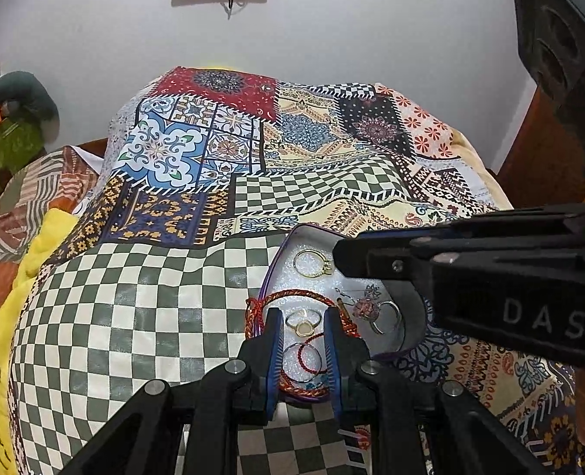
How far does the camera sit from the surface at (490, 414), in centimetres? Round it.
About 5 centimetres
How far from the surface at (298, 63) is the surface at (400, 355), in centimetres? Round it.
About 131 centimetres
what depth is the surface at (496, 152) at
Answer in centimetres. Round it.
About 163 centimetres
Distance from the surface at (496, 152) to the surface at (230, 174), in centimetres? Round it.
About 225 centimetres
What distance is there between the surface at (208, 131) and the surface at (490, 414), in centimetres? Round it.
About 43 centimetres
